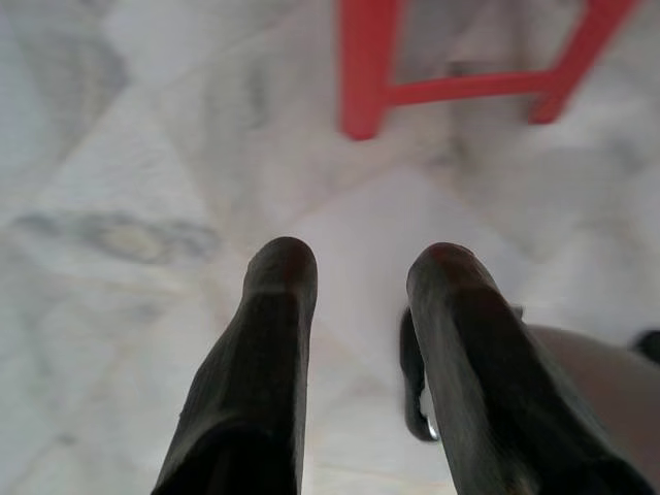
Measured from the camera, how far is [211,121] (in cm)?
70.2

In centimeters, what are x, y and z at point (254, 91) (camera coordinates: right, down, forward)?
(-13.4, -26.8, 70.5)

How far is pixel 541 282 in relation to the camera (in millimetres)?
605

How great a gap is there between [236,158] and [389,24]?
0.366m

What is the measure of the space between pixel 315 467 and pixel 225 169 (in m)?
0.489

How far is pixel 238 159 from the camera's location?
678 mm

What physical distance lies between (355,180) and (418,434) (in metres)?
0.392

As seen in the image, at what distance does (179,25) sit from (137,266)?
47.4cm

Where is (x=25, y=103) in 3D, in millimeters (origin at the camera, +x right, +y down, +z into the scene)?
(-630, -297, 843)

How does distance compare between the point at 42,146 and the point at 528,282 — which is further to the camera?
the point at 42,146

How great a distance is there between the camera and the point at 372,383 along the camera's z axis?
0.626 meters

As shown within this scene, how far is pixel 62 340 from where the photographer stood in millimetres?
748

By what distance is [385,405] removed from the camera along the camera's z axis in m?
0.621

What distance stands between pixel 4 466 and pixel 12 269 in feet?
1.170

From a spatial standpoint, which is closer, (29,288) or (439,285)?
(439,285)

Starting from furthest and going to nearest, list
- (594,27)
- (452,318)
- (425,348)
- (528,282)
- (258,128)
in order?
1. (258,128)
2. (528,282)
3. (594,27)
4. (425,348)
5. (452,318)

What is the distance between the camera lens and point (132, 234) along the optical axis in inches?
27.68

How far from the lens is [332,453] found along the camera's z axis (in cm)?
62.9

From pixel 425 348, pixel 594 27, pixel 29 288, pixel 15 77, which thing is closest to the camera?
pixel 425 348

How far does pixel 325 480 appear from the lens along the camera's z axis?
62.9 cm

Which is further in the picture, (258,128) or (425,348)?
(258,128)

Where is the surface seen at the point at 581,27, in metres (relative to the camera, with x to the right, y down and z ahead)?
(0.242, -0.216, 0.401)

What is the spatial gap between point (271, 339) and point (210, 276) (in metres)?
0.638
